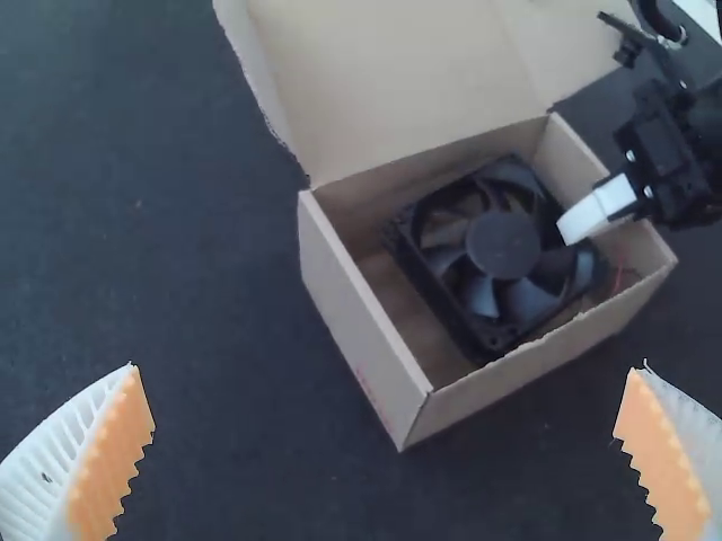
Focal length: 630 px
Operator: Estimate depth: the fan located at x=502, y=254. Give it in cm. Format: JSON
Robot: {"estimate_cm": 32.4}
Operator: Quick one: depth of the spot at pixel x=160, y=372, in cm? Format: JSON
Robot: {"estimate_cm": 34.8}
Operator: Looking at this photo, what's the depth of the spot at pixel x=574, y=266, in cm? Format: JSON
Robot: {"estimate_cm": 32.9}
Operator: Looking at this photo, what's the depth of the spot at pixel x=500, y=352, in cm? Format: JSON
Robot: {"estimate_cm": 32.4}
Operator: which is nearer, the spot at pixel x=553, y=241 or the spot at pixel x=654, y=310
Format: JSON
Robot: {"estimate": "spot at pixel x=553, y=241"}
